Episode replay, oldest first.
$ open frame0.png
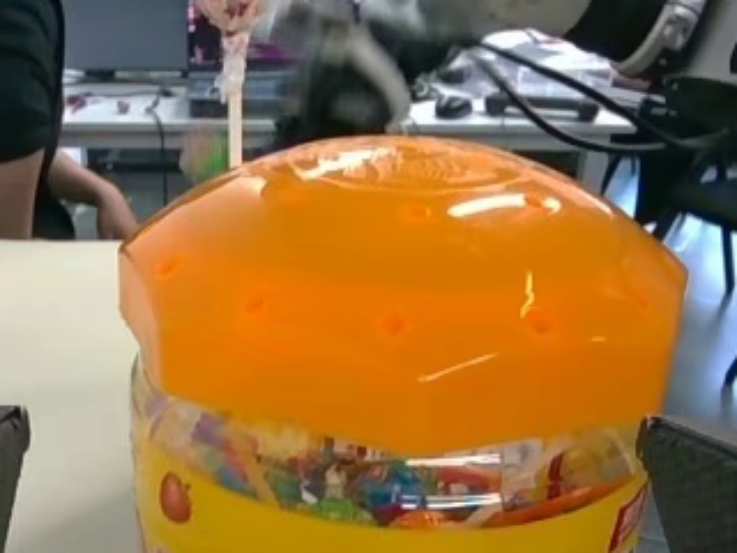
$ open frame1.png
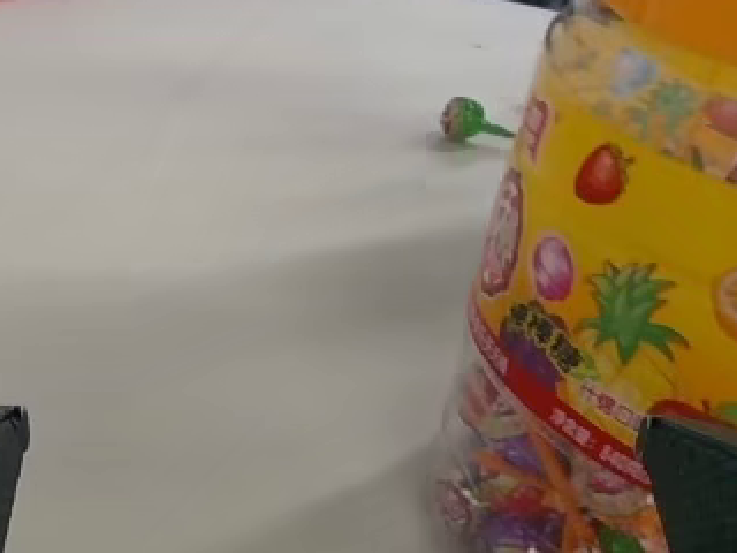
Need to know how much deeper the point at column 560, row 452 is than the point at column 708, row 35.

0.045 metres

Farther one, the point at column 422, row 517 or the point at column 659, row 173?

the point at column 422, row 517

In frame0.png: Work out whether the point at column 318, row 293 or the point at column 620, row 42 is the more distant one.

the point at column 620, row 42

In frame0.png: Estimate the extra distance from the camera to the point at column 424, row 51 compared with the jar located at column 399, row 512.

0.320 metres

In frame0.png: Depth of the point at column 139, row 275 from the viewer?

0.205 metres

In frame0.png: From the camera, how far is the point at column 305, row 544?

0.177 metres

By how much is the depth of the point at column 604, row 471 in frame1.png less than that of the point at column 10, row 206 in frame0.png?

0.800 metres

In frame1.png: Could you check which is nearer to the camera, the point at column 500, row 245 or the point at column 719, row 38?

the point at column 719, row 38

